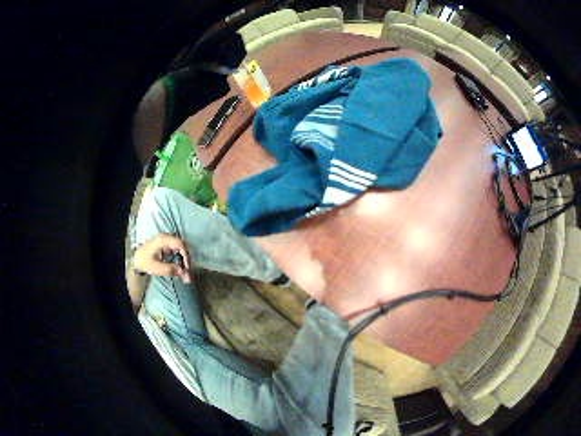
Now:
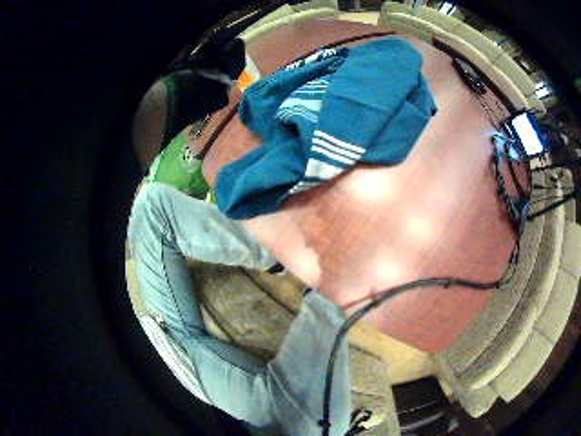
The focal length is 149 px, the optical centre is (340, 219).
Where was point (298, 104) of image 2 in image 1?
[314, 129]
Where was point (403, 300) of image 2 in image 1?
[407, 312]
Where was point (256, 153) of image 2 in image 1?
[271, 173]
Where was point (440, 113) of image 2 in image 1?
[445, 136]
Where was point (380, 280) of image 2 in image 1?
[384, 293]
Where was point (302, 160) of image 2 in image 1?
[319, 186]
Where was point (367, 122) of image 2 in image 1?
[380, 151]
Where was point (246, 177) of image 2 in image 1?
[260, 196]
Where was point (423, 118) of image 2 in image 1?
[431, 145]
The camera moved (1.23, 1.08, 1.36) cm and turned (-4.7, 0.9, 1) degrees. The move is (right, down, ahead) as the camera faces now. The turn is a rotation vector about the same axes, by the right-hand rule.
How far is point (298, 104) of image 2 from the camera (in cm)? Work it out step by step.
Match in image 1: (314, 129)
Lens distortion: too large to triangulate
Depth by eye ≈ 13.5 cm
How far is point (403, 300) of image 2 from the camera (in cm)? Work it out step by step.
Match in image 1: (407, 312)
Lens distortion: too large to triangulate
Depth by eye ≈ 17.0 cm
